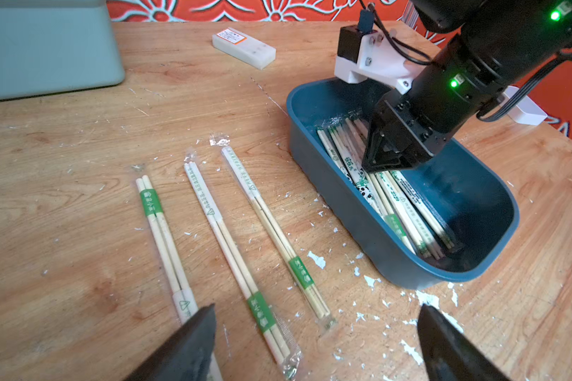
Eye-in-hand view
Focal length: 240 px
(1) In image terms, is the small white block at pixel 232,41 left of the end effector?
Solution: Yes.
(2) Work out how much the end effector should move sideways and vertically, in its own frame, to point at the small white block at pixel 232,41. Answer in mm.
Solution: 137 mm left; 106 mm up.
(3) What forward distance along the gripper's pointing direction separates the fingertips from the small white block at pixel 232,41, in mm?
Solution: 392 mm.
